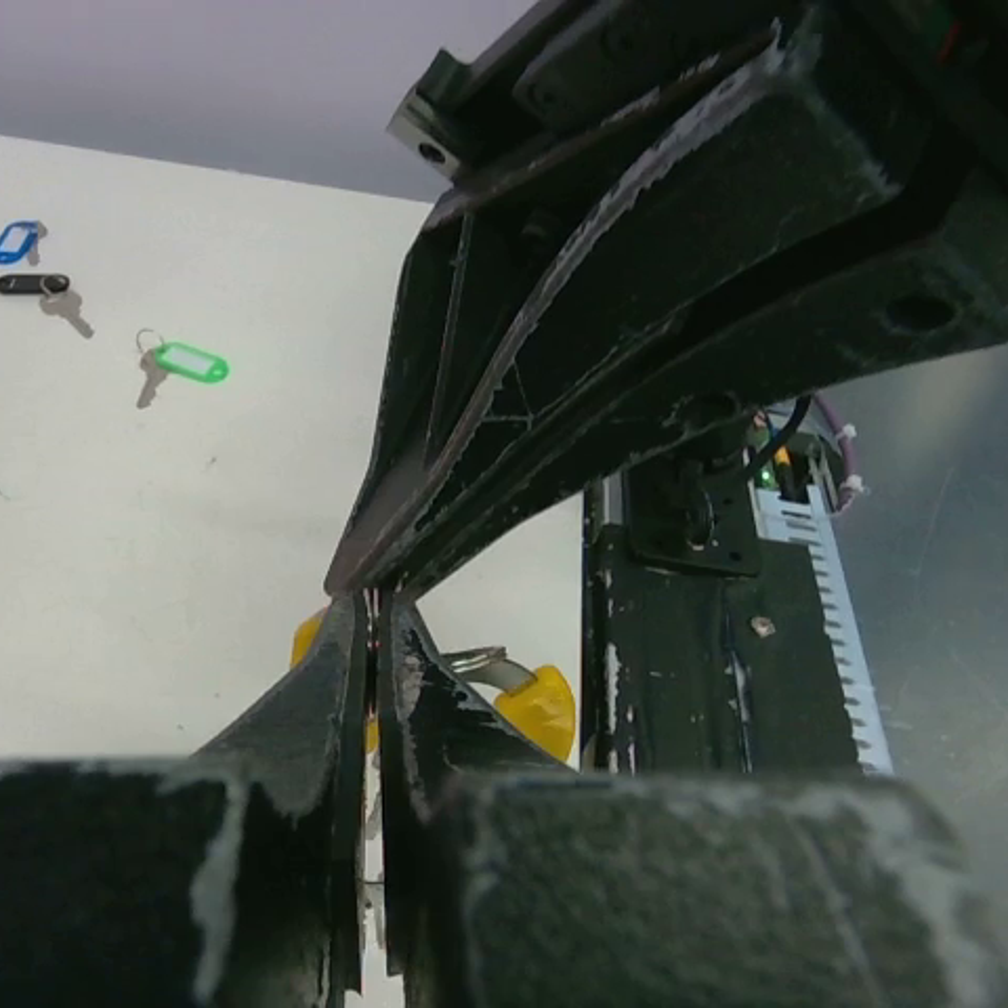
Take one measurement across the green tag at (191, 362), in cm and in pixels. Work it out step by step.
Real size: about 5.0 cm
Edge pixels: (154, 350), (228, 375)
Size in pixels = sqrt((228 - 154)^2 + (375 - 350)^2) = 78 px
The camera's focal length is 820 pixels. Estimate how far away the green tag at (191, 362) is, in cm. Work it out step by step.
Distance = focal length * real size / size in pixels = 820 * 5.0 / 78 = 52.6 cm
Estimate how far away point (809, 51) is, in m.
0.084
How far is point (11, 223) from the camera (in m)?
0.587
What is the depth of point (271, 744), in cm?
8.1
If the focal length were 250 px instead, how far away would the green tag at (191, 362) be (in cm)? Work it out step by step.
Distance = focal length * real size / size in pixels = 250 * 5.0 / 78 = 16.0 cm
